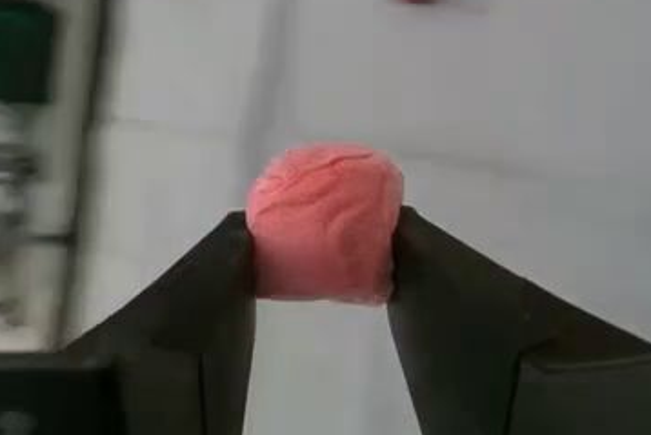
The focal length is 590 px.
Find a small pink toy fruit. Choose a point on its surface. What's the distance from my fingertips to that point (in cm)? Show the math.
Where the fingertips would meet: pixel (317, 236), depth ≈ 11.0 cm
Small pink toy fruit: pixel (324, 222), depth ≈ 9.7 cm
Ahead = object depth - fingertip depth = 9.7 - 11.0 = -1.3 cm
Right of the fingertips ≈ 0.0 cm
Down from the fingertips ≈ -0.4 cm
Distance = √(ahead² + right² + down²) = √((-1.3)² + 0.0² + (-0.4)²) = 1.4 cm
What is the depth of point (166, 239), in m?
0.438
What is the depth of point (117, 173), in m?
0.501
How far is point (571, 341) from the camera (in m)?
0.060
